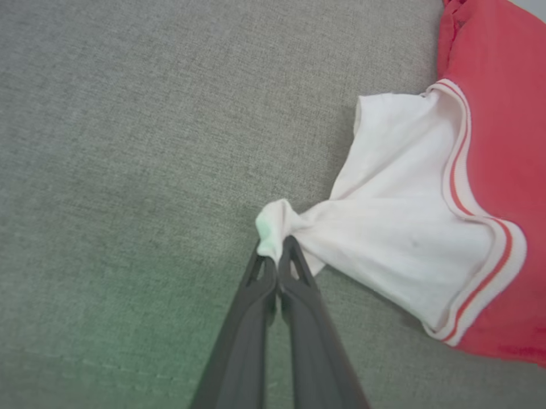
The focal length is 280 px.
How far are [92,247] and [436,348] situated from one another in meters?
0.172

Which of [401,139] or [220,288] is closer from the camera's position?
[220,288]

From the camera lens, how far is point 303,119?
152mm

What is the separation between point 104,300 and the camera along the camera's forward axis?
0.371ft

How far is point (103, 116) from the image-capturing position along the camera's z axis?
0.424 feet

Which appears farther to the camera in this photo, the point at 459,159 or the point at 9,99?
the point at 459,159

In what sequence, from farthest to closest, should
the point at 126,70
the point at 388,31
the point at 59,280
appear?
1. the point at 388,31
2. the point at 126,70
3. the point at 59,280

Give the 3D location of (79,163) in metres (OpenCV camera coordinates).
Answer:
(-0.084, -0.018, 0.123)

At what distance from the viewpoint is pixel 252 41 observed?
0.161m

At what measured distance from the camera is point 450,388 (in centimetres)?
14.3

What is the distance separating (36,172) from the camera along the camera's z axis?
118 millimetres

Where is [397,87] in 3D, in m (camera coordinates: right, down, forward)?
(0.079, -0.075, 0.173)

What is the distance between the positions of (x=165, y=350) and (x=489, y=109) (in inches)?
8.83

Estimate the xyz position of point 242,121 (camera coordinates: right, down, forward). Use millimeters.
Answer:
(-16, -43, 145)

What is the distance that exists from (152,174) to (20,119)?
0.198 ft

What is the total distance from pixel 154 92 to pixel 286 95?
0.068 meters

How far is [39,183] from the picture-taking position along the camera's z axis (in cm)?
11.7

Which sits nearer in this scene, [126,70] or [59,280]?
[59,280]

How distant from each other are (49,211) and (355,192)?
13.6 cm

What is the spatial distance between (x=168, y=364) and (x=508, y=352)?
0.173 meters

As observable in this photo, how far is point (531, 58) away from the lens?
18.8cm

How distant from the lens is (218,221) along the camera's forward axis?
5.09 inches

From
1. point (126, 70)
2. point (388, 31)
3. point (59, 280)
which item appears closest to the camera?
point (59, 280)
